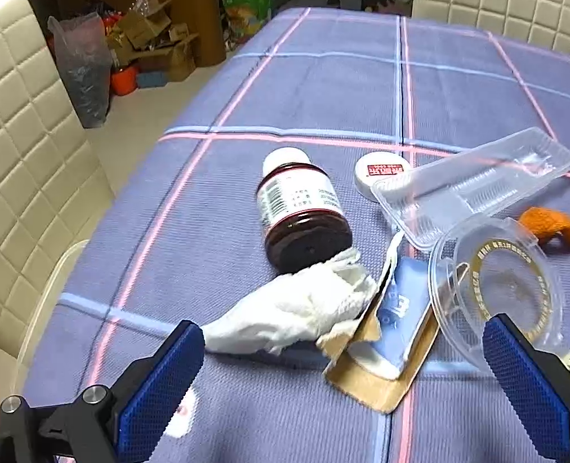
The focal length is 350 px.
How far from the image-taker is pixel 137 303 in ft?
0.60

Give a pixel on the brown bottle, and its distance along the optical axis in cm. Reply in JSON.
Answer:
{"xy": [302, 211], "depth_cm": 15.6}

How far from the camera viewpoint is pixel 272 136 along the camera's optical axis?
10.44 inches

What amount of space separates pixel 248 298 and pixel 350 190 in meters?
0.11

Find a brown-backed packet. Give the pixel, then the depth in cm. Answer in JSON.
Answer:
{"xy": [389, 346], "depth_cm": 15.2}

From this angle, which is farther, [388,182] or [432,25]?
[432,25]

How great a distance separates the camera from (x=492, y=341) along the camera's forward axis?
9.4 cm

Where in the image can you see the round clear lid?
(499, 290)

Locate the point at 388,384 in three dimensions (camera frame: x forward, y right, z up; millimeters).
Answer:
(141, 45, -70)

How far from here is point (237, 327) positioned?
13.1cm

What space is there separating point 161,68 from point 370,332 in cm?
229.2

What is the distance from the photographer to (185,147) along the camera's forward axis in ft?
0.88

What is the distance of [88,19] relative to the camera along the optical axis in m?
1.52

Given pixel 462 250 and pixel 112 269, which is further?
pixel 112 269

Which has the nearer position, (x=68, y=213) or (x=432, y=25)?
(x=432, y=25)

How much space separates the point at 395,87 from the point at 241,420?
306mm

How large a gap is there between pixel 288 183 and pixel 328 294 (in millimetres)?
60

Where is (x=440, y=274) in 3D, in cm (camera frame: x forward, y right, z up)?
(14.5, 7.0, -2.0)

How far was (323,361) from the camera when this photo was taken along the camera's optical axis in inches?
6.02

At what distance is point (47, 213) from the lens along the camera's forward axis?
1.592 ft
